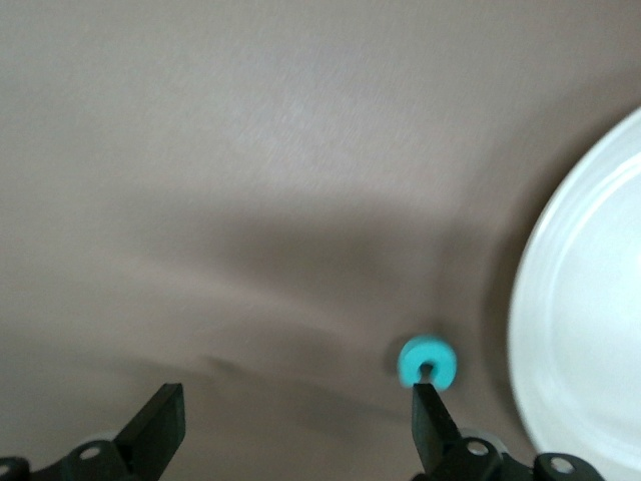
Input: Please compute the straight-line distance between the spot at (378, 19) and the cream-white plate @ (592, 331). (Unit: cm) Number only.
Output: 16.6
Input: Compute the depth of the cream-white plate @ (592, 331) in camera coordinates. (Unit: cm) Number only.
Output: 17.5
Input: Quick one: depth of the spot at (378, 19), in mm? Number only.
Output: 157
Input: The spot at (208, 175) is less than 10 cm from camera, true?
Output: No
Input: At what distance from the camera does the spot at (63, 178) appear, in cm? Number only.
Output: 16.6
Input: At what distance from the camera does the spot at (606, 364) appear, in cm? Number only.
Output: 17.7
